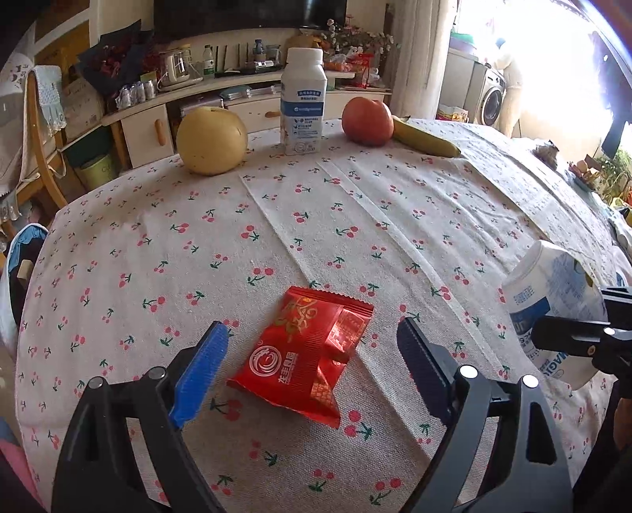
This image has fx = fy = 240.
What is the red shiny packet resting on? The packet is resting on a tablecloth with a cherry print.
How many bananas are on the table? Just one
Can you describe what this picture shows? Two black gripper arms reach over a cloth-covered table holding a red packet, some fruit and white bottles, with a lived-in room behind it.
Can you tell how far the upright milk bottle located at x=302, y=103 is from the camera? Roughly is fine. 23 cm
